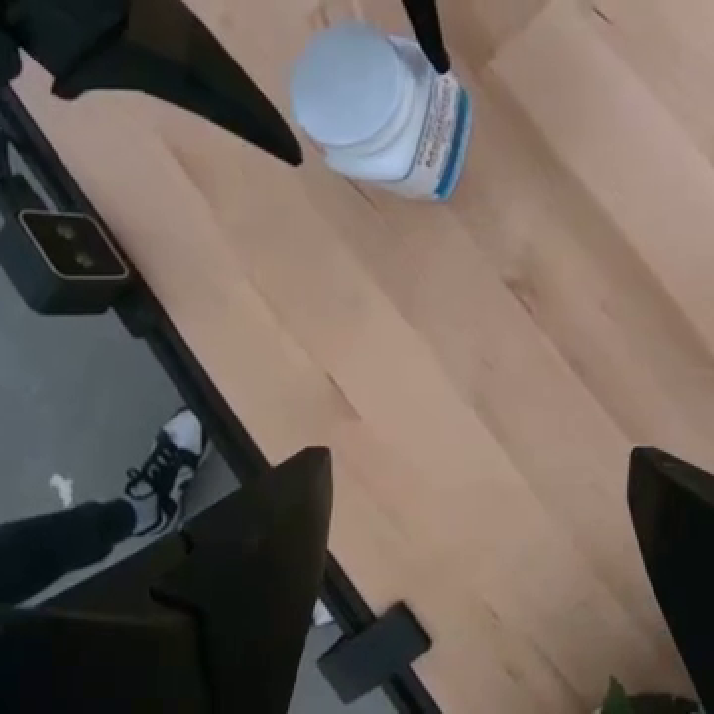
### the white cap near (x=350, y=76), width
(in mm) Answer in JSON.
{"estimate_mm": 39}

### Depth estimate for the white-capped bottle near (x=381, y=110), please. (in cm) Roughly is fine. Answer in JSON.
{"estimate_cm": 21}

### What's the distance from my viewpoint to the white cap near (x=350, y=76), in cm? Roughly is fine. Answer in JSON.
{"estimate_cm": 21}

